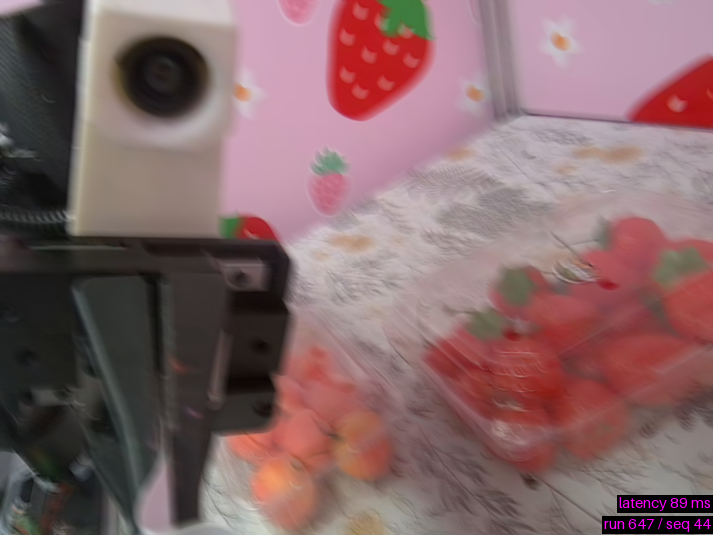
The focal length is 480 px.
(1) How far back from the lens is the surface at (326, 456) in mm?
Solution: 319 mm
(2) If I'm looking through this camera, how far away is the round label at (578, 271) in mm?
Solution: 345 mm
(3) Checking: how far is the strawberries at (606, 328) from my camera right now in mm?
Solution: 328 mm
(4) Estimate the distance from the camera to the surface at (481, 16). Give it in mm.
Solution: 864 mm
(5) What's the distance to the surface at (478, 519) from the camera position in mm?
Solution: 313 mm
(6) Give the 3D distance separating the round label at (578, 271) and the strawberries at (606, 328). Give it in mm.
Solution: 37 mm
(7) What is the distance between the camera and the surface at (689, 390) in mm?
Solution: 333 mm
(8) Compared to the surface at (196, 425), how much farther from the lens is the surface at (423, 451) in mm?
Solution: 251 mm
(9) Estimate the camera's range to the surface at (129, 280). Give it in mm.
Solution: 132 mm
